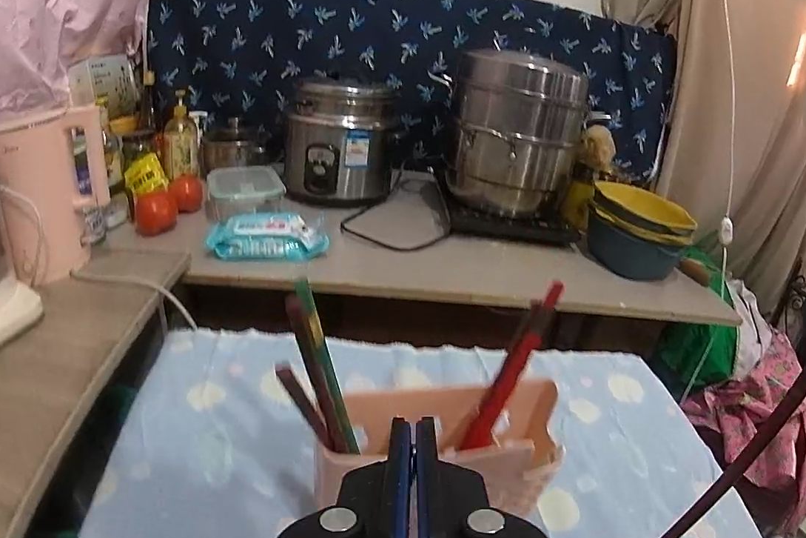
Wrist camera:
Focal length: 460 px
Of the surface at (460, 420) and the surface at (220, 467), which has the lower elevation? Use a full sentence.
Of the surface at (460, 420) and the surface at (220, 467), the surface at (220, 467) is lower.

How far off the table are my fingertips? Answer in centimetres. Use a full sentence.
The tool tip's height over the table is 25.5 cm.

